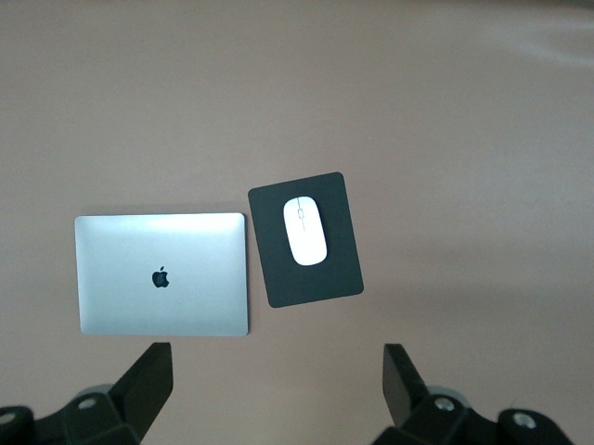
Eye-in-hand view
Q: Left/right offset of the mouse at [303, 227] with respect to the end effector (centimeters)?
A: 1.6cm right
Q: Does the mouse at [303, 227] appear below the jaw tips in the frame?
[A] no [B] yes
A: A
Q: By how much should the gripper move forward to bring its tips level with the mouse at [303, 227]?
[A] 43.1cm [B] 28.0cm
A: A
